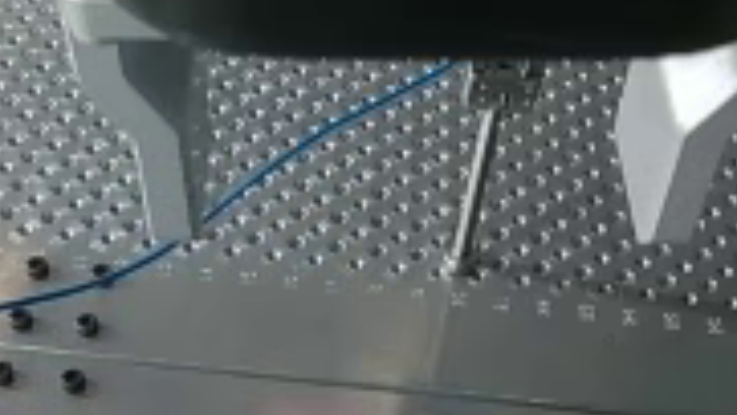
**Question:** Give me the range from the camera to the thin post seen at x=478, y=176. [centimeters] Just the number.
**Answer:** 55.7

**Question:** Give me the range from the camera to the surface at x=604, y=286. [centimeters] Just the number.
**Answer:** 59.9

**Question:** Give me the range from the camera to the surface at x=547, y=270. [centimeters] Just the number.
**Answer:** 60.2

